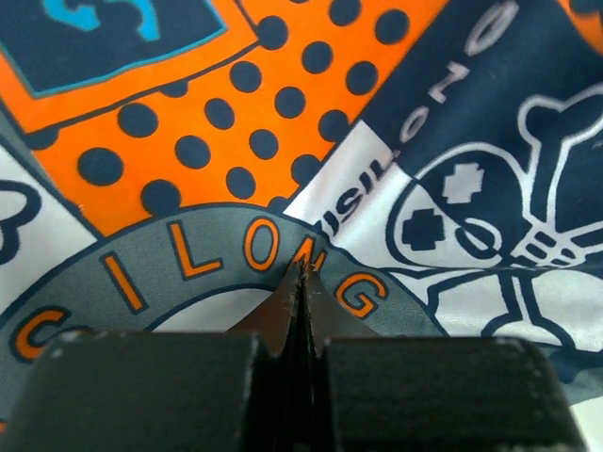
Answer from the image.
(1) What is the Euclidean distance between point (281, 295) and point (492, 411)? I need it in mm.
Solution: 82
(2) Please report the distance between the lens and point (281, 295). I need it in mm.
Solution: 109
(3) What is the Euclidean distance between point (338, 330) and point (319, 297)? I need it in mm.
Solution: 24
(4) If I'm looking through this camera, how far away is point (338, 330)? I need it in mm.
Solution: 83
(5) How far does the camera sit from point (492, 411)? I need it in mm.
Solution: 30
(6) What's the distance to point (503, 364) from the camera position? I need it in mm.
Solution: 33
